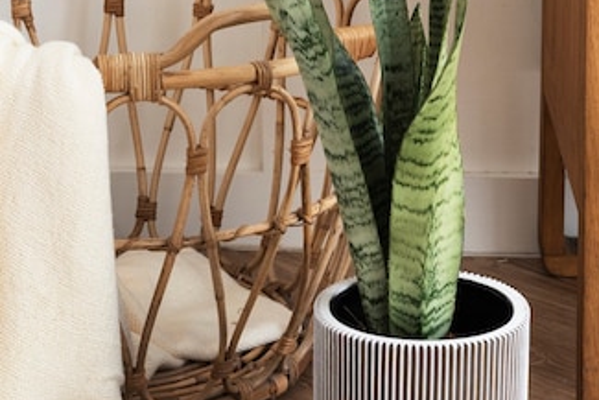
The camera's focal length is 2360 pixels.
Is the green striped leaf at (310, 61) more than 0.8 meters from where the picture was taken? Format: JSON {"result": true}
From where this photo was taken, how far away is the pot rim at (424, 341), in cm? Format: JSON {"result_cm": 172.4}
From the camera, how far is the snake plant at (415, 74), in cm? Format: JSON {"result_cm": 178.5}
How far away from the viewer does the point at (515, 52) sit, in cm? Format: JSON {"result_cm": 245.8}
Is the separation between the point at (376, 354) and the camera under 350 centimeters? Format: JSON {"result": true}
